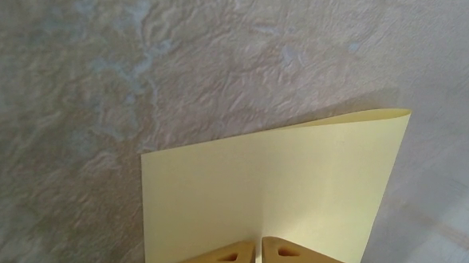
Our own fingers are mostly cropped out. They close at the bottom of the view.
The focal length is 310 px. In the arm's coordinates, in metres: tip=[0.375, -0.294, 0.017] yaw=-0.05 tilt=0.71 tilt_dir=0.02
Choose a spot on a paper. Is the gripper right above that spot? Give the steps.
Paper: pixel (304, 183)
Where the gripper would land: (254, 250)
Error right in the image ≈ 0.018 m
Error up in the image ≈ 0.018 m
Image right, in the arm's axes = (cos(yaw), sin(yaw)) = (cos(-0.05), sin(-0.05)) = (0.999, -0.050)
Image up, in the arm's axes = (-sin(yaw), cos(yaw)) = (0.050, 0.999)
Move = error right · image right + error up · image up = 0.018 · (0.999, -0.050) + 0.018 · (0.050, 0.999) = (0.019, 0.017) m
Goal = tip + move = (0.375, -0.294) + (0.019, 0.017) = (0.394, -0.277) m
Length of the move = √(0.019² + 0.017²) = 0.025 m
Lined up (within 0.02 m)? 0.025 ≥ 0.02, so no
